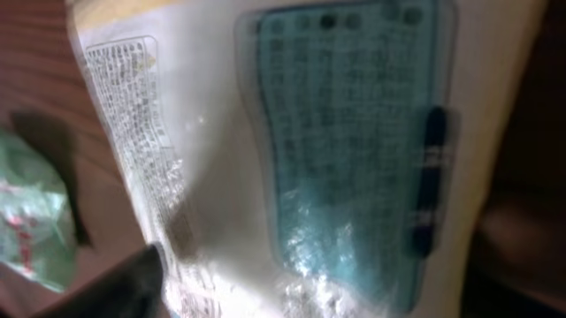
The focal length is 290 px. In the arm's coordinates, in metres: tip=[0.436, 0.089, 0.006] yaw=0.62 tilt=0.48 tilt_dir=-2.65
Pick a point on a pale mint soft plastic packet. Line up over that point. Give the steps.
Pale mint soft plastic packet: pixel (38, 244)
Where the gripper would land: (305, 229)
Error right in the picture ≈ -0.188 m
Error up in the picture ≈ -0.061 m
Picture right, in the arm's axes = (cos(yaw), sin(yaw)) = (cos(0.62), sin(0.62)) = (0.814, 0.581)
Picture up, in the arm's axes = (-sin(yaw), cos(yaw)) = (-0.581, 0.814)
Move = error right × picture right + error up × picture up = -0.188 × (0.814, 0.581) + (-0.061) × (-0.581, 0.814) = (-0.118, -0.159) m
Target = tip + move = (0.436, 0.089) + (-0.118, -0.159) = (0.318, -0.070) m
Length of the move = √((-0.118)² + (-0.159)²) = 0.198 m
Lined up already (within 0.02 m)? 0.198 ≥ 0.02, so no
